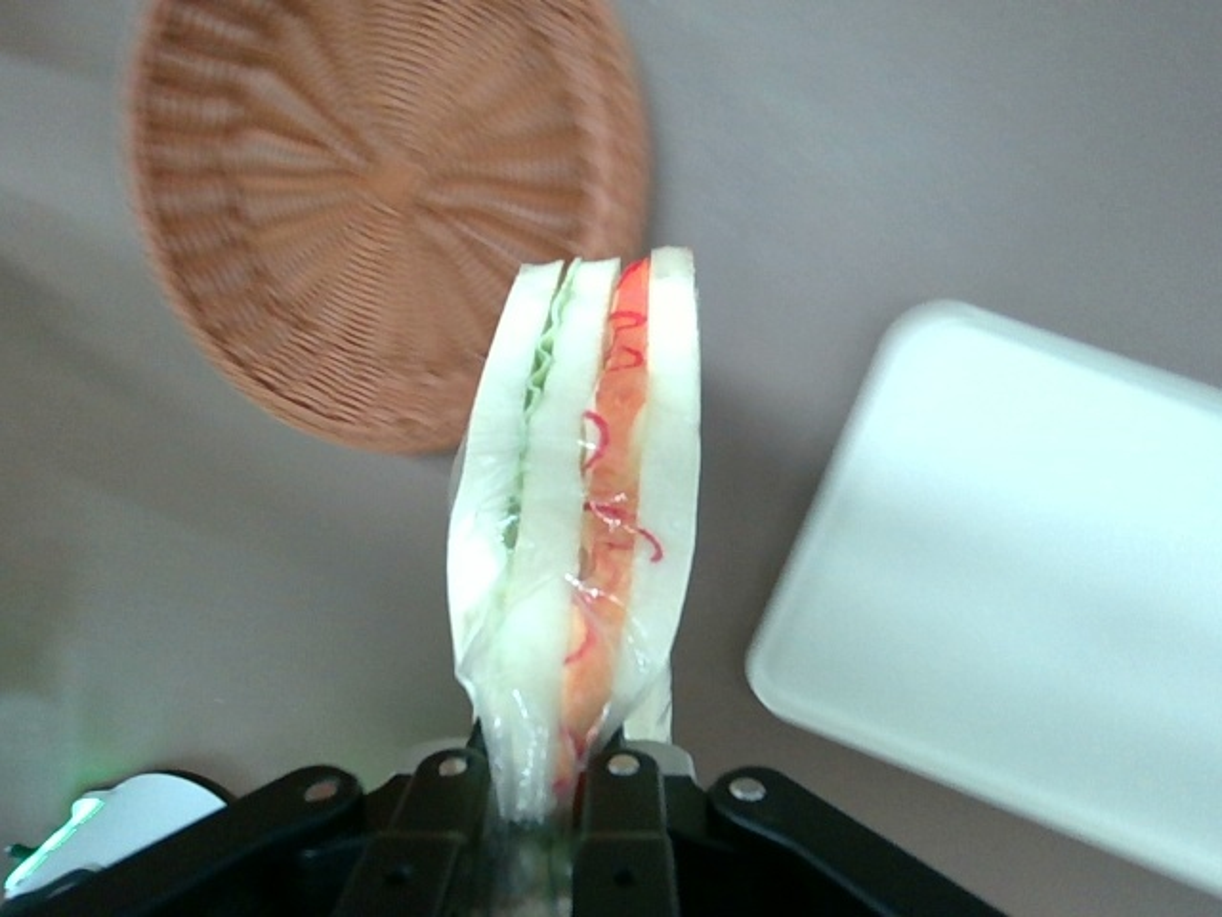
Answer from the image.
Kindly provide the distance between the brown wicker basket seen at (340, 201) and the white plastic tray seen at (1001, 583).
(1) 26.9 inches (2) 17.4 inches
(2)
